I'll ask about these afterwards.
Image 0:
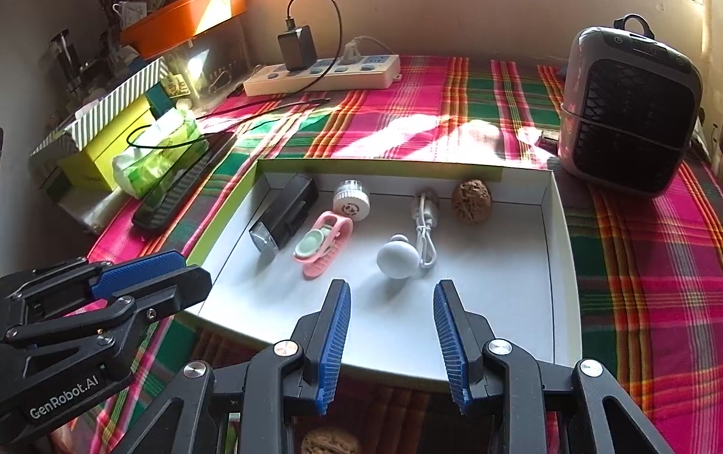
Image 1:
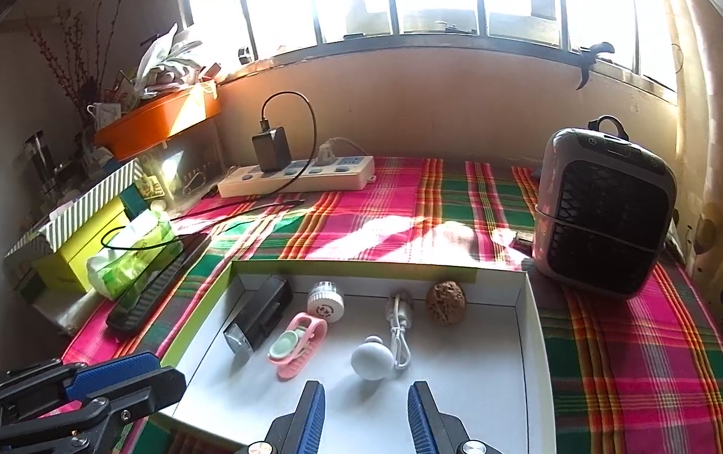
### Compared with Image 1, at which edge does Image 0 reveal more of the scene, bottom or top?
Bottom.

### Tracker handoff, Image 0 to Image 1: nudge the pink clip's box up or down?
Down.

